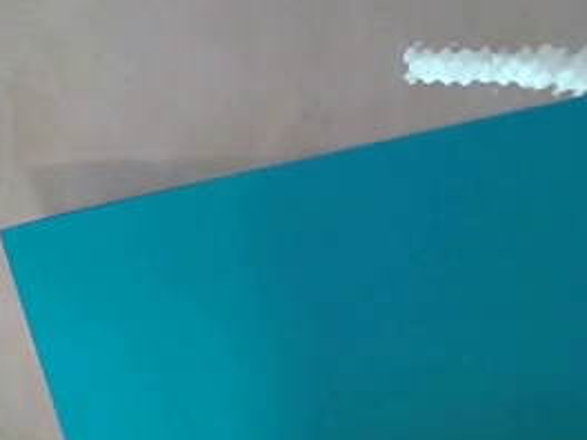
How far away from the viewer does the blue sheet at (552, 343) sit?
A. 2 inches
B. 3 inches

B.

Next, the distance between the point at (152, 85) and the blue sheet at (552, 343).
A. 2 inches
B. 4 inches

A.

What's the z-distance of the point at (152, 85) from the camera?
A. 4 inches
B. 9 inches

A.

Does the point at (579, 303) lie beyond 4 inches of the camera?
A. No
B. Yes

A.

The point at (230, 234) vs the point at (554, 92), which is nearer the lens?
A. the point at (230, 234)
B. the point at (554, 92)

B.

